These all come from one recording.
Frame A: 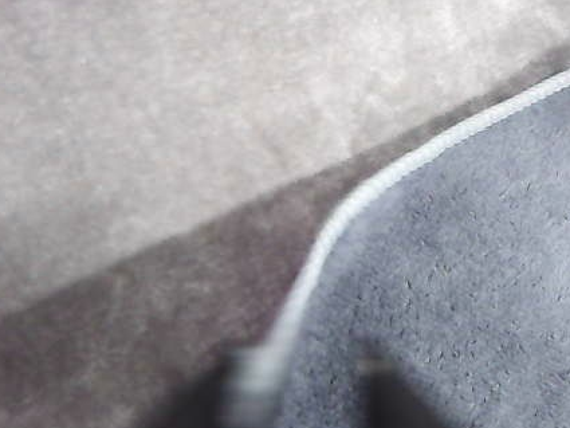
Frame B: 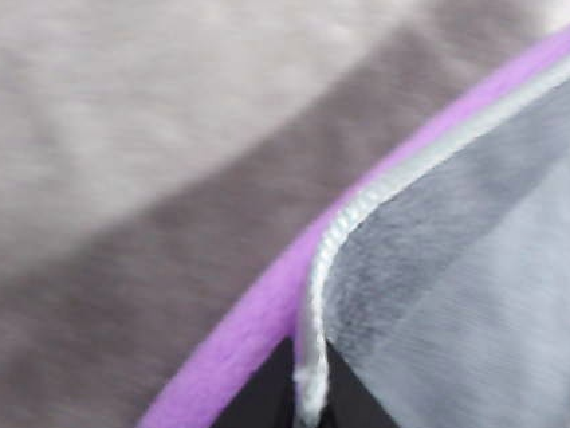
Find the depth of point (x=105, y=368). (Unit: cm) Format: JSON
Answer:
{"result_cm": 13.0}
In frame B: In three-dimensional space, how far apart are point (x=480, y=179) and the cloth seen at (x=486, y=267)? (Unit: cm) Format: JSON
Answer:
{"result_cm": 4.7}
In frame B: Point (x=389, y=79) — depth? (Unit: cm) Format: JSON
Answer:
{"result_cm": 19.9}
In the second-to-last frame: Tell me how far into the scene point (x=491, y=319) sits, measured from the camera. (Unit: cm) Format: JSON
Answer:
{"result_cm": 18.5}
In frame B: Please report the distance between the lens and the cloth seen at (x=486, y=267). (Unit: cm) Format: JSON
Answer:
{"result_cm": 22.4}
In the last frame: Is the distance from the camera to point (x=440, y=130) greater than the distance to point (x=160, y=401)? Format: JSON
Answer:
{"result": true}
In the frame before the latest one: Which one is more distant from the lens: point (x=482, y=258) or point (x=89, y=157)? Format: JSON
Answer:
{"result": "point (x=482, y=258)"}
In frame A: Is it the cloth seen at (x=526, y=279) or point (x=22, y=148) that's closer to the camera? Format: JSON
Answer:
{"result": "point (x=22, y=148)"}
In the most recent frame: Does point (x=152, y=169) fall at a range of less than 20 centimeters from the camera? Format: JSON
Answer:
{"result": true}
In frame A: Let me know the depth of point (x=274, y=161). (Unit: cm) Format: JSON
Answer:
{"result_cm": 15.8}
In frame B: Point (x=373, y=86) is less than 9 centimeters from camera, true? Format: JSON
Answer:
{"result": false}
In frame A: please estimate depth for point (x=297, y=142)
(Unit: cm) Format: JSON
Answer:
{"result_cm": 16.3}
